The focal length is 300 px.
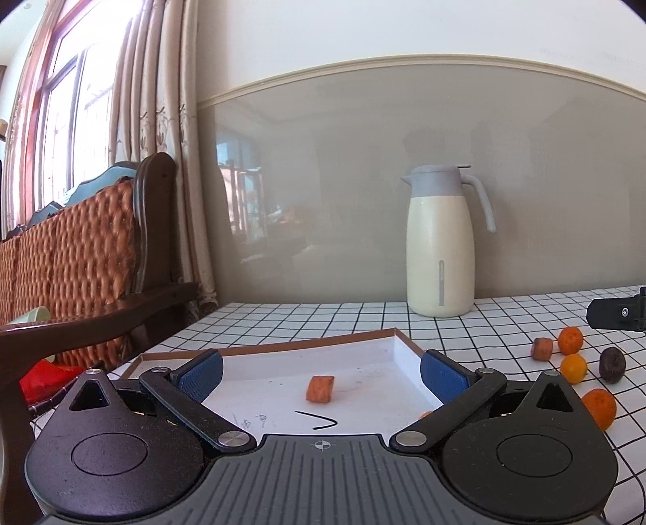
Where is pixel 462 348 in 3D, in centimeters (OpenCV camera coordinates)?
(19.7, 9.8, 38.7)

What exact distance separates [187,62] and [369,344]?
0.843m

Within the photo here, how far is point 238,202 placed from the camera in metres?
0.718

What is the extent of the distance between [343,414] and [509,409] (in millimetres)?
222

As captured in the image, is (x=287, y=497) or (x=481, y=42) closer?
(x=287, y=497)

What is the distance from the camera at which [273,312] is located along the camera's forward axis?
63.3 cm

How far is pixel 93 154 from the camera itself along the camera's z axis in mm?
1009

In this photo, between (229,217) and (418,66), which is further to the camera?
(229,217)

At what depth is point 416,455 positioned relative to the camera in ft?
0.180

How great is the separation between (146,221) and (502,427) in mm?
717

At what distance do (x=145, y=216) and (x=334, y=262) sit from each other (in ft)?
1.481

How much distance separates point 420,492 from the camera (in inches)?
1.71

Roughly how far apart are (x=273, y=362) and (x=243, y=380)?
0.045 m

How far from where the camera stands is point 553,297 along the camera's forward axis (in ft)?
1.692

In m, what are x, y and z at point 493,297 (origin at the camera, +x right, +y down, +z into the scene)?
(0.384, 0.043, 0.604)

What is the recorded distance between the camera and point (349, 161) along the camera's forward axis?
63.4 cm

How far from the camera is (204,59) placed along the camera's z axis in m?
0.678

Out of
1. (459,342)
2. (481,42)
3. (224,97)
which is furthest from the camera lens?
(224,97)

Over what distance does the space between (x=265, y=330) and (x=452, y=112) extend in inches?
23.87

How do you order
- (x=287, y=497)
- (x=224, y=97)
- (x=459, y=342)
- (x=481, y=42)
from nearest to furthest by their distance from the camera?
(x=287, y=497), (x=459, y=342), (x=481, y=42), (x=224, y=97)

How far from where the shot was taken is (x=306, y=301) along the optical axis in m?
0.718

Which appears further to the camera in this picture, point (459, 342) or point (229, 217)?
point (229, 217)

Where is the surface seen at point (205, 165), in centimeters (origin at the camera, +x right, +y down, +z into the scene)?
(-31.2, -30.2, 72.2)
